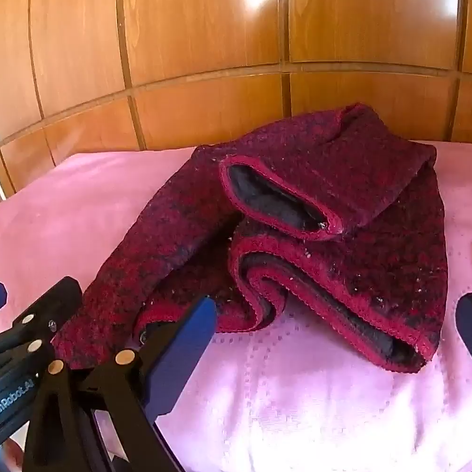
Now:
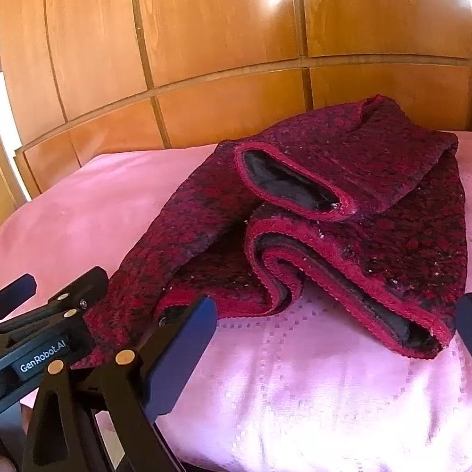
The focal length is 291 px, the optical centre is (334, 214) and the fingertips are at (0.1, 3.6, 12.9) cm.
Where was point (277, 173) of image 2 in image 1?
[260, 187]
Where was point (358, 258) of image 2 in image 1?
[343, 277]
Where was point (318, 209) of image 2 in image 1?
[305, 228]
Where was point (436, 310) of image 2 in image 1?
[420, 326]
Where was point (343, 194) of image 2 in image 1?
[330, 212]
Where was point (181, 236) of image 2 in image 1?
[160, 248]
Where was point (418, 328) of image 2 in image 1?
[402, 344]
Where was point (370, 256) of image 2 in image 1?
[354, 273]
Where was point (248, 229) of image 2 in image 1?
[232, 246]
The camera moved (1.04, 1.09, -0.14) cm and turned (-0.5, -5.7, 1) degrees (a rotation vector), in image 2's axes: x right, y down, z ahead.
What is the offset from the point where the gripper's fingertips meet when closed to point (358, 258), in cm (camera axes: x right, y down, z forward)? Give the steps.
In image 1: (343, 277)
Lens distortion: small
Without the rotation = (343, 277) rotated by (0.5, 5.7, -1) degrees = (373, 274)
Shift in y = 274 - 258 = 16 px
Pixels from centre = 274 - 214 = 60 px
Depth = (focal length * move down - pixels from centre * move ahead) / shift = (291 * 1.09 - 60 * (-0.14)) / 16 = (317.19 - (-8.4)) / 16 = 325.59 / 16 = 20.3 cm
Right of the camera = (x - centre x) * depth / focal length = (358 - 334) * 20.3 / 291 = 1.7 cm
Down from the camera = (y - centre y) * depth / focal length = (258 - 214) * 20.3 / 291 = 3.1 cm
Offset = (right, down, depth) - fingertips = (1.7, 3.1, 20.3) - (0.1, 3.6, 12.9) = (1.6, -0.5, 7.4) cm
Would the fingertips close on that exact spot? no
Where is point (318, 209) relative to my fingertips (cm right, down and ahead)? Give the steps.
In image 1: (305, 228)
Lens distortion: small
Without the rotation = (305, 228) rotated by (0.5, 5.7, -1) degrees = (334, 226)
Shift in y = 226 - 209 = 17 px
Pixels from centre = 226 - 214 = 12 px
Depth = (focal length * move down - pixels from centre * move ahead) / shift = (291 * 1.09 - 12 * (-0.14)) / 17 = (317.19 - (-1.68)) / 17 = 318.87 / 17 = 18.8 cm
Right of the camera = (x - centre x) * depth / focal length = (318 - 334) * 18.8 / 291 = -1.0 cm
Down from the camera = (y - centre y) * depth / focal length = (209 - 214) * 18.8 / 291 = -0.3 cm
Offset = (right, down, depth) - fingertips = (-1.0, -0.3, 18.8) - (0.1, 3.6, 12.9) = (-1.1, -3.9, 5.9) cm
Would the fingertips close on that exact spot? no
